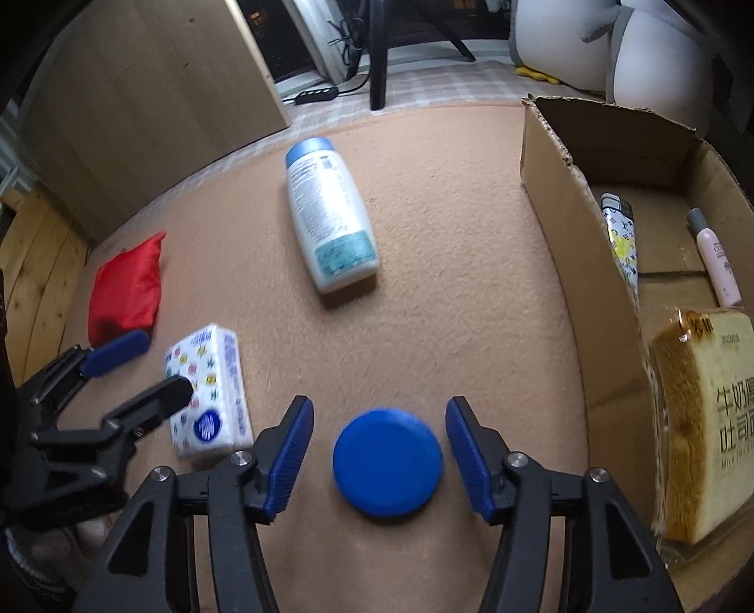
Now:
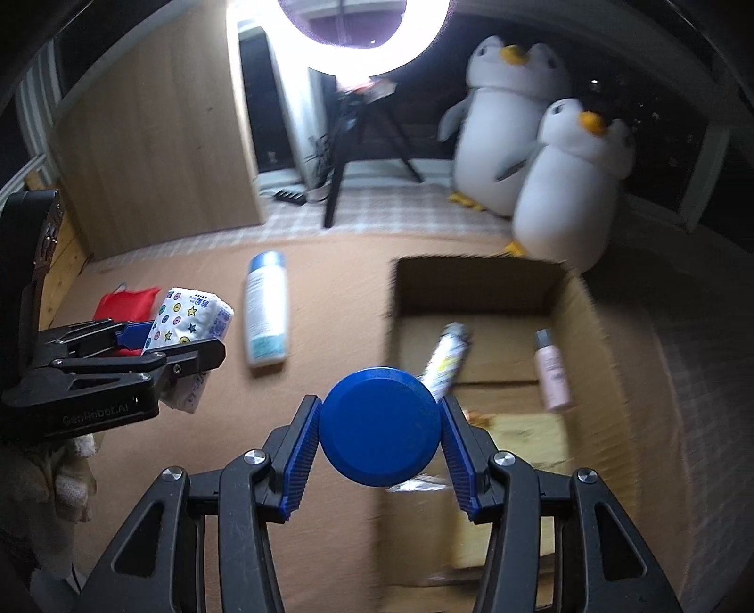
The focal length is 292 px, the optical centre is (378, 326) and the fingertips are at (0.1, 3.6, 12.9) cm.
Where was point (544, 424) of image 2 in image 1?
[741, 327]
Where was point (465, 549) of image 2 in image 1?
[703, 513]
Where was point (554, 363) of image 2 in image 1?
[719, 250]
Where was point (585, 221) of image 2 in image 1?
[692, 93]
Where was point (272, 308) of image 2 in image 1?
[335, 198]
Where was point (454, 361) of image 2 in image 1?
[631, 244]
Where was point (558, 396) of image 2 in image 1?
[732, 291]
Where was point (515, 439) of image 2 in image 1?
[729, 347]
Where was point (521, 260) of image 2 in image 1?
[661, 120]
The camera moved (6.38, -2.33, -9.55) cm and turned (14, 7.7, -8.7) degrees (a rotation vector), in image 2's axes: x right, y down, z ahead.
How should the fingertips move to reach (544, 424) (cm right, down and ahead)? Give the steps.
Same point in image 1: (741, 327)
Lens distortion: too large to triangulate
Depth by eye ≈ 16.8 cm
Right of the camera ≈ 11.3 cm
Down from the camera ≈ 6.7 cm
From the fingertips = (right, down, depth) − fingertips = (11.3, 6.7, 16.8) − (0.1, 3.6, 12.9) = (11.2, 3.1, 3.9) cm
Between the fingers? no
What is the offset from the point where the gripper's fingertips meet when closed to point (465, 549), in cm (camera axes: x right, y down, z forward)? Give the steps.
Same point in image 1: (703, 513)
Lens distortion: too large to triangulate
Depth by eye ≈ 12.6 cm
Right of the camera ≈ 5.0 cm
Down from the camera ≈ 12.8 cm
From the fingertips = (right, down, depth) − fingertips = (5.0, 12.8, 12.6) − (0.1, 3.6, 12.9) = (4.9, 9.2, -0.3) cm
Between the fingers? no
